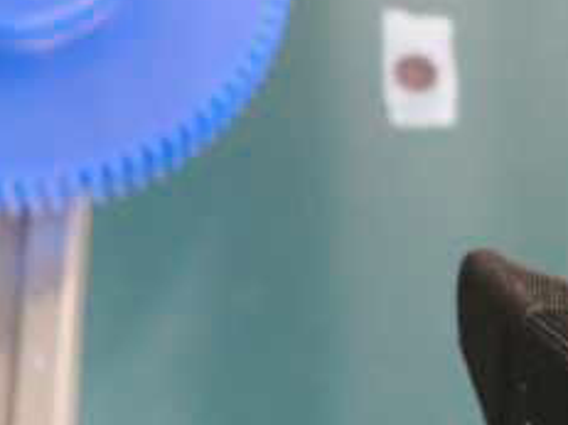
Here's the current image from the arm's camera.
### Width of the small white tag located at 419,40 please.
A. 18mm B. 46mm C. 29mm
A

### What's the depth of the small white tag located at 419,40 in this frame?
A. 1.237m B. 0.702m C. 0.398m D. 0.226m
C

